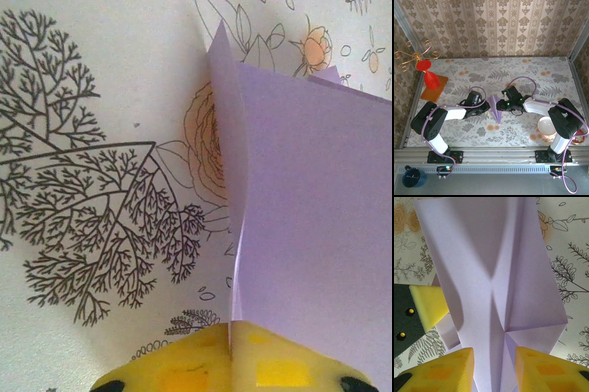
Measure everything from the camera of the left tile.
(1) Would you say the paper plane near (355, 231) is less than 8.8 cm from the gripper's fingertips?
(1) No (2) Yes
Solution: (2) Yes
